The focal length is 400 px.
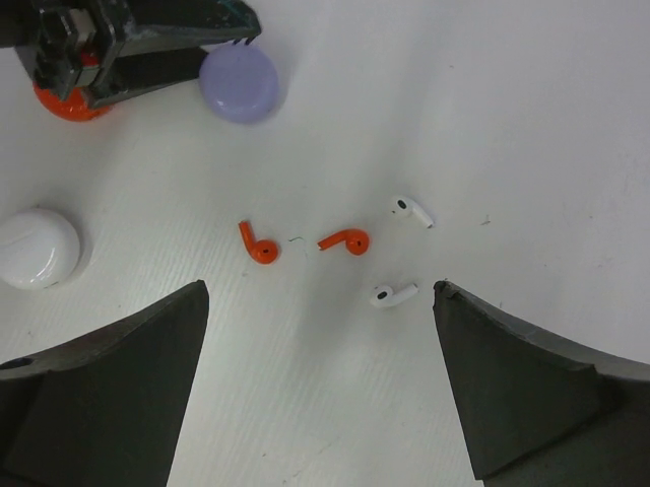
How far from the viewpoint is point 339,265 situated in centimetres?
25.5

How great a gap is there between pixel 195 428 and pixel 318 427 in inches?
3.02

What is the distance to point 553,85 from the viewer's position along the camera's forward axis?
26.7cm

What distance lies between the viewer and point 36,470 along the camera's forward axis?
0.211 ft

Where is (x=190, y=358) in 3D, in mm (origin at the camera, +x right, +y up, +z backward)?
(-44, -37, -128)

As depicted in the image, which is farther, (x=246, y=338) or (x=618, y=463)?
(x=246, y=338)

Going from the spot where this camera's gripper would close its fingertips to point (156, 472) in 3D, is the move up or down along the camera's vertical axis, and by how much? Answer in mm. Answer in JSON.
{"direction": "down", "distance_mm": 43}

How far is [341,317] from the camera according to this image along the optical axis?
0.253 metres

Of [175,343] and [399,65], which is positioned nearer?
[175,343]

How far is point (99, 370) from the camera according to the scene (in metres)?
0.077

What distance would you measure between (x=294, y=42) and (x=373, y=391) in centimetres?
23.4

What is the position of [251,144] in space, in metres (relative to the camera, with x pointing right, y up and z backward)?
(-0.048, 0.065, -0.258)

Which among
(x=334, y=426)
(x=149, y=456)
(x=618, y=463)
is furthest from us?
(x=334, y=426)

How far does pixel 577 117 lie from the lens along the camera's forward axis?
266 mm

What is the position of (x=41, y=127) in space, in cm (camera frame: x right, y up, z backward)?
(-18.5, 7.7, -25.5)

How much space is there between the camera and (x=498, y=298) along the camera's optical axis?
0.840ft

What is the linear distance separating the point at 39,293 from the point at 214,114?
0.160 meters

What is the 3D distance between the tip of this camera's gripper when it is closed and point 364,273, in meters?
0.109

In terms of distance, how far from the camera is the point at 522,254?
0.258 m

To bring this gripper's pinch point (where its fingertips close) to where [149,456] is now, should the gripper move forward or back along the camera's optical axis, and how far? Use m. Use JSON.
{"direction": "back", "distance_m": 0.050}

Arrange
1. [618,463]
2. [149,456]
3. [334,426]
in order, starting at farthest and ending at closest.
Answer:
[334,426] → [149,456] → [618,463]

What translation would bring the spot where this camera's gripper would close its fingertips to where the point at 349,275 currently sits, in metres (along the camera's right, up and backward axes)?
(0.018, -0.003, -0.105)

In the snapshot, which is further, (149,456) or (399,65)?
(399,65)

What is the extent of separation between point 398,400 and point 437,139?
171 mm

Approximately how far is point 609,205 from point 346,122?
0.184 meters

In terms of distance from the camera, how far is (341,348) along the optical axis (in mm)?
251

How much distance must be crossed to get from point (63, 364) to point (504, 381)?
9.3 cm
